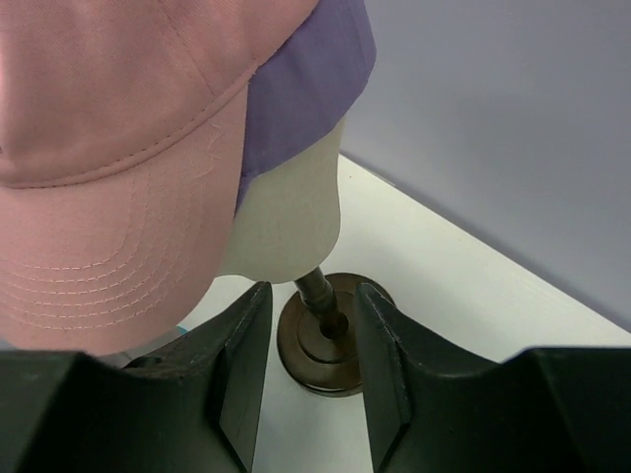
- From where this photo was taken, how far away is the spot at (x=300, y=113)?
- Roughly 172 mm.
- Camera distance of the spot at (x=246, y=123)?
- Roughly 162 mm.
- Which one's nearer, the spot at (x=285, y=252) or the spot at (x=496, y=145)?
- The spot at (x=285, y=252).
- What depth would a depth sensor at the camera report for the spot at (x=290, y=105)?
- Roughly 167 mm.
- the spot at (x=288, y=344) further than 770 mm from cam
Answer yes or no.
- No.
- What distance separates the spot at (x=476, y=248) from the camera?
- Roughly 511 mm.
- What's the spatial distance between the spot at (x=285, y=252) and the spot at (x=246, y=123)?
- Roughly 118 mm.
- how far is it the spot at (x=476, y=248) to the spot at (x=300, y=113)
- Roughly 411 mm.
